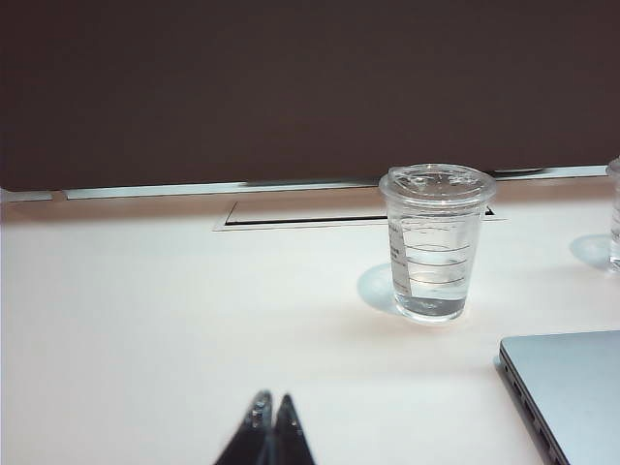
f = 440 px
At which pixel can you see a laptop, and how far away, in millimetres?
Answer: [572, 388], 291 mm
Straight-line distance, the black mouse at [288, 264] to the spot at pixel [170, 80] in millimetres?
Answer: The camera can't see the black mouse from here.
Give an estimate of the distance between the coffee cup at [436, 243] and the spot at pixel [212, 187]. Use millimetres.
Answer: Just about 515 mm.
